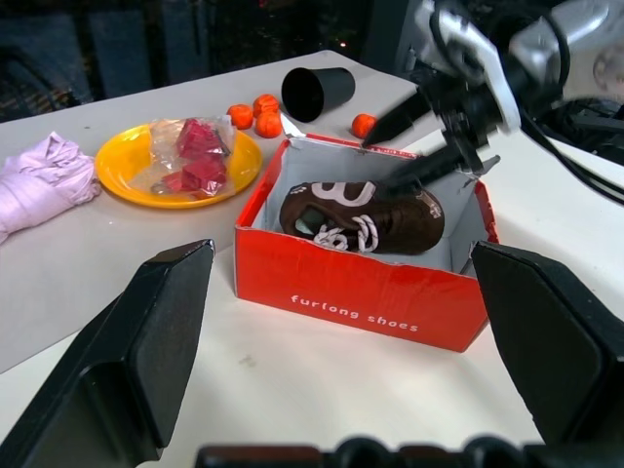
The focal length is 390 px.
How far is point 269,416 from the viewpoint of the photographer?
0.25 m

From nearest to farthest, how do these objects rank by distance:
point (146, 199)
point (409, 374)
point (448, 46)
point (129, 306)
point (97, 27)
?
1. point (129, 306)
2. point (448, 46)
3. point (409, 374)
4. point (146, 199)
5. point (97, 27)

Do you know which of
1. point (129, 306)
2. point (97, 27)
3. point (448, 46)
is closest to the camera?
point (129, 306)

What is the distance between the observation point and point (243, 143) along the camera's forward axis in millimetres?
472

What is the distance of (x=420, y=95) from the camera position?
301 millimetres

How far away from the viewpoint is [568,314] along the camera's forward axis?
2.59 inches

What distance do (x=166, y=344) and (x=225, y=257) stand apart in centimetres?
29.0

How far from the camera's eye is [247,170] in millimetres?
437

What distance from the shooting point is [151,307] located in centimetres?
6.7

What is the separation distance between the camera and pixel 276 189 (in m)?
0.35

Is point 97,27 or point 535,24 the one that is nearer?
point 535,24

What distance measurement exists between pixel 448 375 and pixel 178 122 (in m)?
0.40

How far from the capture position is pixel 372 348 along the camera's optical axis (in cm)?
30.0

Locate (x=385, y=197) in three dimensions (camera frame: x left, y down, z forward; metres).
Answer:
(-0.062, -0.031, 0.326)

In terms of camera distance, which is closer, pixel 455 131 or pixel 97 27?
pixel 455 131

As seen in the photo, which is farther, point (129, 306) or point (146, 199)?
point (146, 199)

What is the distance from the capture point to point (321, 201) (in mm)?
326

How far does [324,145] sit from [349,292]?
5.91 inches

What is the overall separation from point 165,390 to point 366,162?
12.74 inches

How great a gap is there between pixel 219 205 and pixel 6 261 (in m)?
0.19

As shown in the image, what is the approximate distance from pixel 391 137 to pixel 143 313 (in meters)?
0.31

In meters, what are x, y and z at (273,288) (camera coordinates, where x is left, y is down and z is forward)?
(0.031, 0.043, 0.303)

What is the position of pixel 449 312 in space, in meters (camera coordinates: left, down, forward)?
(-0.100, 0.057, 0.279)
